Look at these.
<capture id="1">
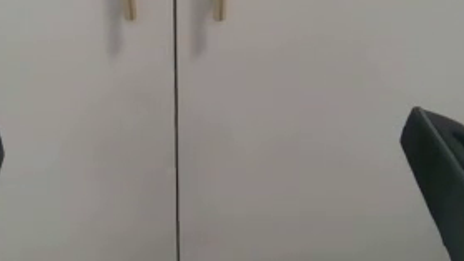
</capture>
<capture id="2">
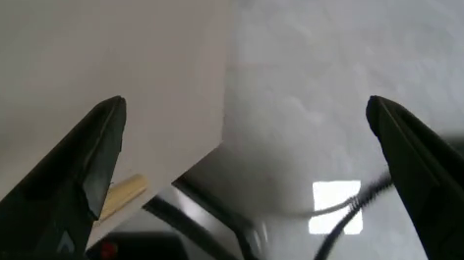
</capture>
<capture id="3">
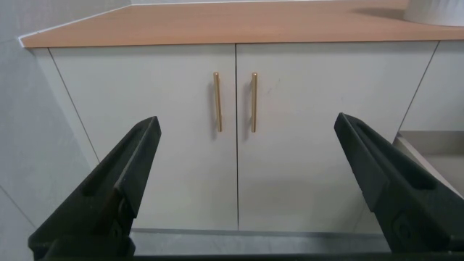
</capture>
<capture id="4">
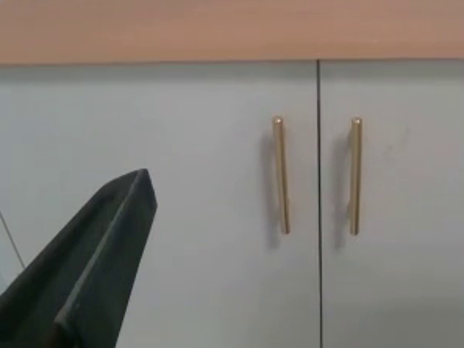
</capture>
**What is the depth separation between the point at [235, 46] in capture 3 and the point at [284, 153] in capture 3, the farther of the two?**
15.4 cm

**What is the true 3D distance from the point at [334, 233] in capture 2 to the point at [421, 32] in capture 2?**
46.2 cm

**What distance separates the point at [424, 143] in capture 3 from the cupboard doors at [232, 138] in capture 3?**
47.9 cm

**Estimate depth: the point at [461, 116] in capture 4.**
48.4 cm

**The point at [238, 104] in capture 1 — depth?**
55.4 cm

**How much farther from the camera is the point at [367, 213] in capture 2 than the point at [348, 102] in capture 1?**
13.2 cm

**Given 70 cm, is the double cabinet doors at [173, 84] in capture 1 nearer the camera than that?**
yes

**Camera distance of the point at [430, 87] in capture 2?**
66.3 cm

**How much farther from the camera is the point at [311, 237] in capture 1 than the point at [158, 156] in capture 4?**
8.9 cm

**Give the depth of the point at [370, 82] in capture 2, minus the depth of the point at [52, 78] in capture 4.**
13.8 cm

